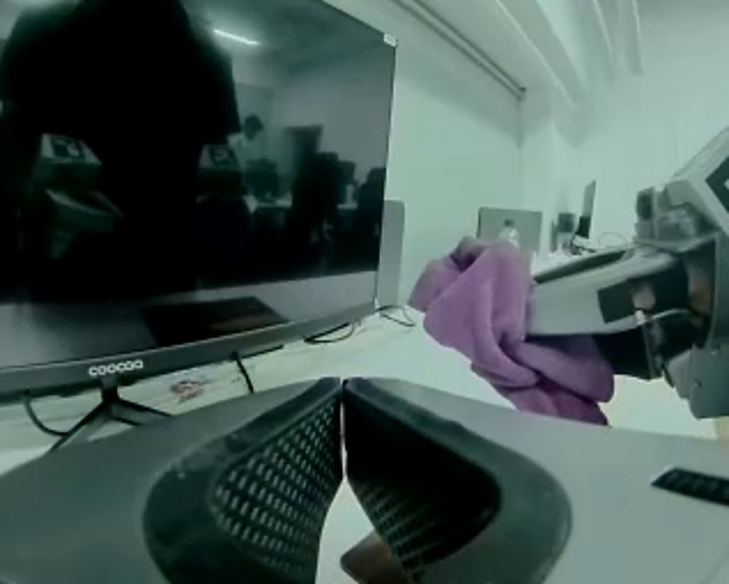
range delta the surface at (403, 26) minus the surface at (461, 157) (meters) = -0.43
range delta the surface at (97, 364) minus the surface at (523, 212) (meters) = -1.03
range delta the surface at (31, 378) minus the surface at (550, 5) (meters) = -1.12
